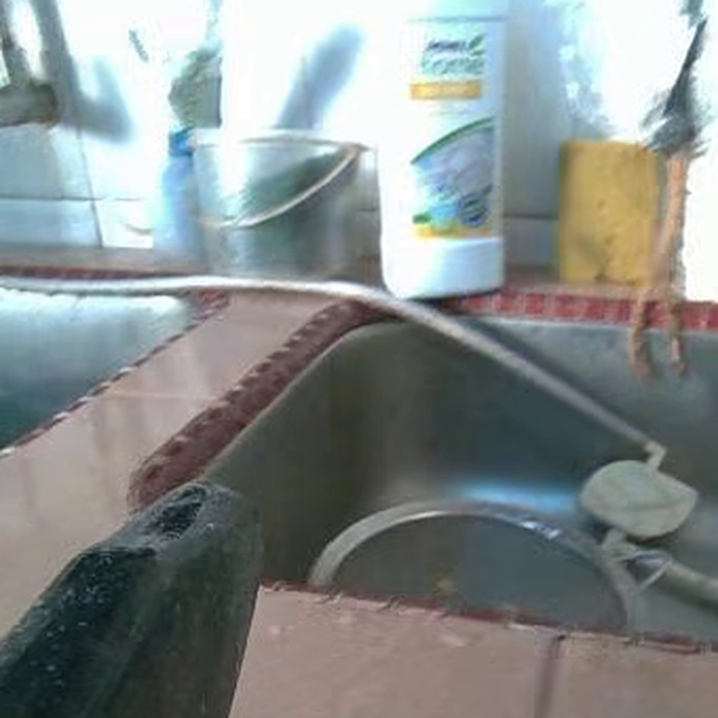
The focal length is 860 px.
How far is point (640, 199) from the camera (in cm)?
54.0
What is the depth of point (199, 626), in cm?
8.0
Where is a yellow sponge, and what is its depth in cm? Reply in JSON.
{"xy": [609, 178], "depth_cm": 53.9}
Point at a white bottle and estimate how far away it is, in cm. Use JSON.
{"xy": [440, 174], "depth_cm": 50.4}
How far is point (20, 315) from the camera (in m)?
0.623
